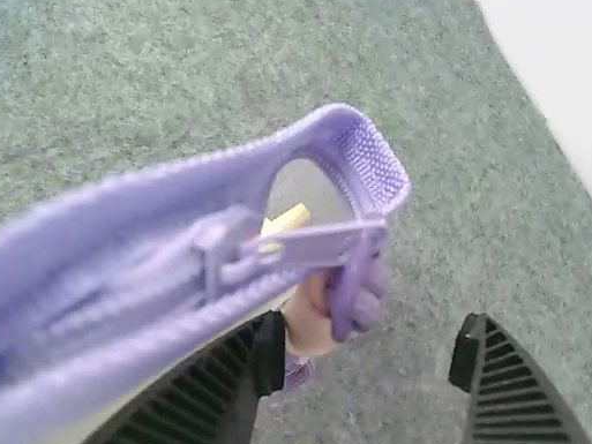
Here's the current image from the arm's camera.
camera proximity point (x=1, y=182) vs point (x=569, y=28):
Point (x=1, y=182)
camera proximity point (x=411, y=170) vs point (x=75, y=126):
Point (x=75, y=126)
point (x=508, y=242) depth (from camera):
35 cm
